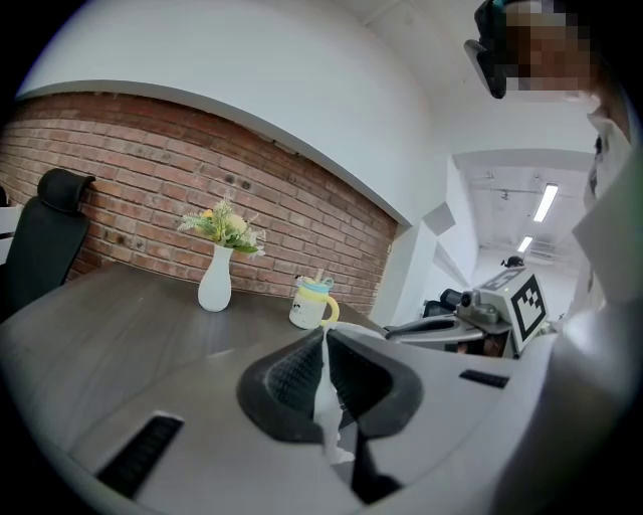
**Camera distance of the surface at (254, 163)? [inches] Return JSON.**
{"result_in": 22.1}

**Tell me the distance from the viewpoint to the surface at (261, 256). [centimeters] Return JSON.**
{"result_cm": 65.9}

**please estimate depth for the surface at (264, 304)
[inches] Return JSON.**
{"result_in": 23.3}

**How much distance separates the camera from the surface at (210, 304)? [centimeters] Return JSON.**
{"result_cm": 38.8}

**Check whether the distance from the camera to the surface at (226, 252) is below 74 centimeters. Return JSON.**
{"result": true}

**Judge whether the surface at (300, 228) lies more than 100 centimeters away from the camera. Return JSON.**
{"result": false}

